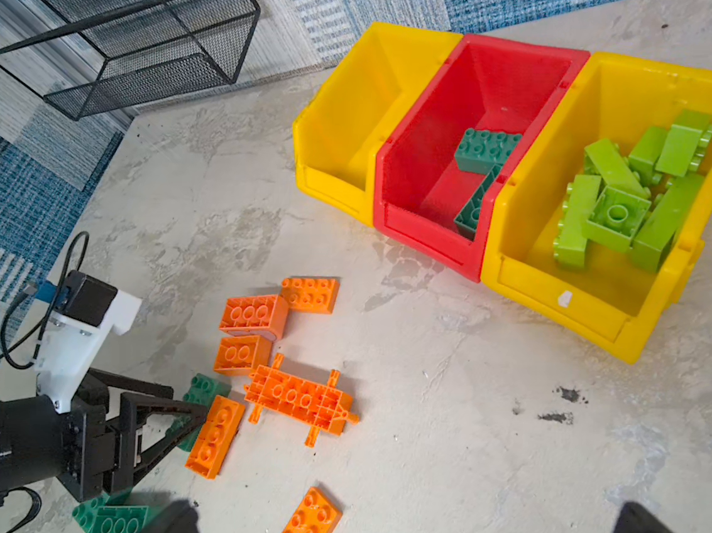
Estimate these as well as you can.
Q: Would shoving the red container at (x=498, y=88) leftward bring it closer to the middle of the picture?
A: Yes.
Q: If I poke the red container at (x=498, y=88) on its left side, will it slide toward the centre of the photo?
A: No.
